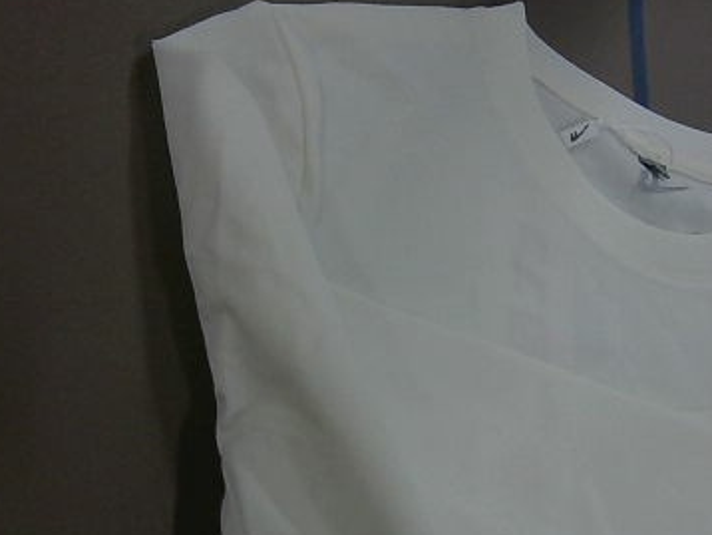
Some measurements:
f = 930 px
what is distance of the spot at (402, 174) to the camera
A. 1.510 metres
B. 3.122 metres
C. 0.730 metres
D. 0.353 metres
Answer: D. 0.353 metres
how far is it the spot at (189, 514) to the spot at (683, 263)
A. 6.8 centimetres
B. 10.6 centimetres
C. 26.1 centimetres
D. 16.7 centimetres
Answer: C. 26.1 centimetres
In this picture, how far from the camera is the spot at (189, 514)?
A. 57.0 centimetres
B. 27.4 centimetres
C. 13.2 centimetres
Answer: B. 27.4 centimetres
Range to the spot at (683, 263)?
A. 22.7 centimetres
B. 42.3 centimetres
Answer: B. 42.3 centimetres
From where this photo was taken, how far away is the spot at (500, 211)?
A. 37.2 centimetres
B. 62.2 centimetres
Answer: A. 37.2 centimetres
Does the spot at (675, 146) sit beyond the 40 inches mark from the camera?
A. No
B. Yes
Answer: A. No
